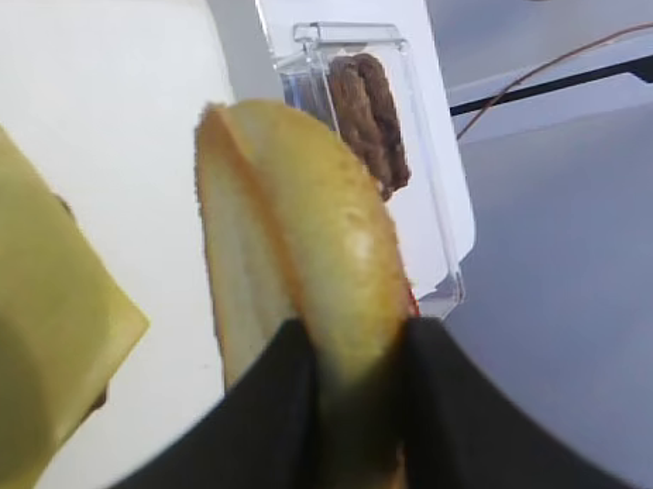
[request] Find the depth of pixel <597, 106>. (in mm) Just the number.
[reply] 994
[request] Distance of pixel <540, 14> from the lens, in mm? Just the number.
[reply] 1398
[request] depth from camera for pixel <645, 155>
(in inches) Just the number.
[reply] 59.4
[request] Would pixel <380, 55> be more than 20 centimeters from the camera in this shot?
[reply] Yes.
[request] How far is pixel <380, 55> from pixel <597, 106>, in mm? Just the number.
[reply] 684
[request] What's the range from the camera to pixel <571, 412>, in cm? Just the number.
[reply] 181.3
